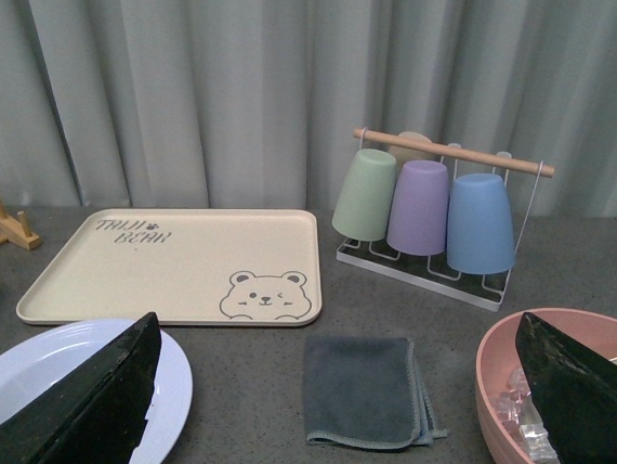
Quick check: how far is the spot at (187,412) from the cup stand at pixel (416,275)? Report lengths in cm.
Measured point to point, the spot at (187,412) and the cup stand at pixel (416,275) are 35.6 centimeters apart.
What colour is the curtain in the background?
Grey
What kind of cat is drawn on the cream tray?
It's a bear, not a cat.
In this picture, how far from the camera is the spot at (89,308)? Report lengths in cm.
From the viewpoint of this photo, the spot at (89,308) is 54.2 centimeters away.
How far back from the lens is the cup stand at pixel (416,275)? Report lengths in cm.
From the viewpoint of this photo, the cup stand at pixel (416,275) is 60.6 centimeters away.
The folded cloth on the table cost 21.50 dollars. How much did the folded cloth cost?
The folded cloth cost 21.50 dollars.
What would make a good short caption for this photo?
Tabletop with household items and a gripper
